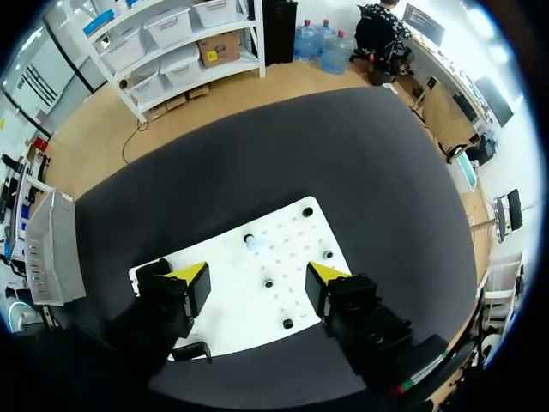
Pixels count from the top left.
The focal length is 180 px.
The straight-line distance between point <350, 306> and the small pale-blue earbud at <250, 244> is 15.1 centimeters.
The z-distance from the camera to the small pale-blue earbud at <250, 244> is 20.3 centimeters.
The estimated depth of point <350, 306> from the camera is 6.1 centimeters.
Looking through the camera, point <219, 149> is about 26.8 centimeters away.
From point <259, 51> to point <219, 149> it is 139.3 centimeters.
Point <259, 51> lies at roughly 109.9 centimeters from the camera.
